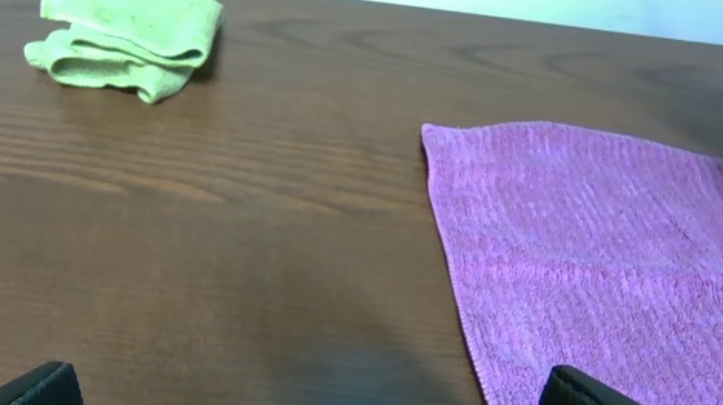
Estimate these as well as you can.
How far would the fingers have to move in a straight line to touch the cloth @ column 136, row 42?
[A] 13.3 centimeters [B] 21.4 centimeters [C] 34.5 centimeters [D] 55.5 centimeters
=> C
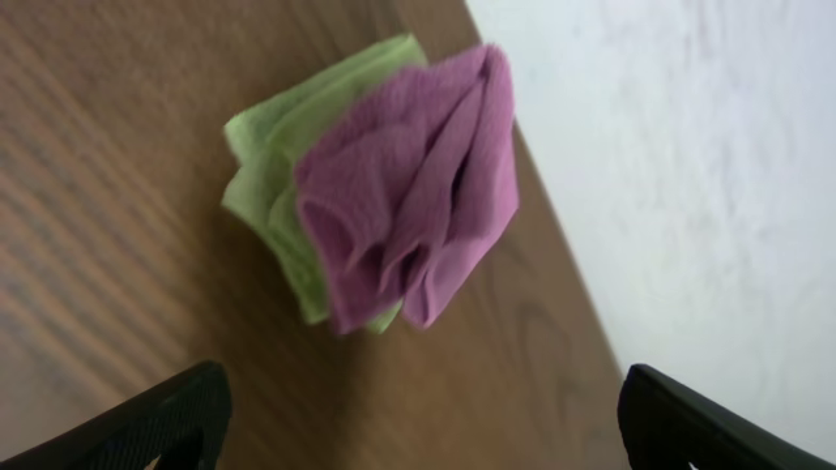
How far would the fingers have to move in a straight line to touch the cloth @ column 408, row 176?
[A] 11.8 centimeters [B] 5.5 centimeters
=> A
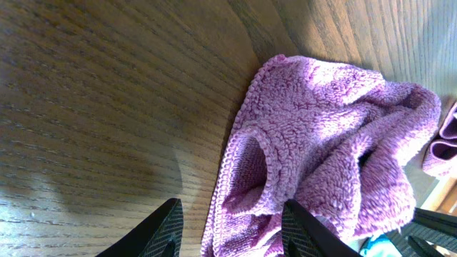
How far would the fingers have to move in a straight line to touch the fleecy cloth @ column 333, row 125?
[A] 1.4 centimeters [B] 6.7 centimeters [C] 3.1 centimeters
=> B
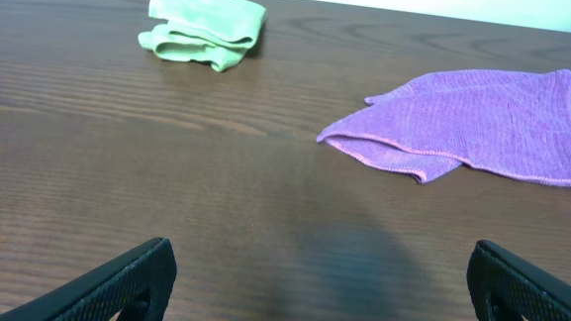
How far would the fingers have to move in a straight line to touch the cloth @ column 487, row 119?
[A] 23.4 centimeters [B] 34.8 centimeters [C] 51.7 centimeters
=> B
